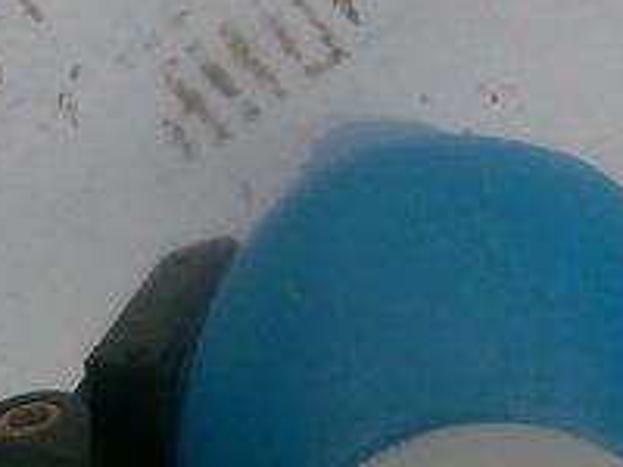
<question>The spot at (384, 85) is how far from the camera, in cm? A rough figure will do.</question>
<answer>21 cm</answer>
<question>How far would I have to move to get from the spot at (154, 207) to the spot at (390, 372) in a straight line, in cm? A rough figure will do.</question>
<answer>17 cm</answer>
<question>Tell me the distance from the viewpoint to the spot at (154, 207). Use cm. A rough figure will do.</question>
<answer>22 cm</answer>
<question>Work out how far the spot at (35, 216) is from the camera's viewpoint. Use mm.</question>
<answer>223 mm</answer>
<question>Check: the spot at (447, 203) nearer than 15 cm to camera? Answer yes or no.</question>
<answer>yes</answer>
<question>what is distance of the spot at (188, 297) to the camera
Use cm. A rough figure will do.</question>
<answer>9 cm</answer>
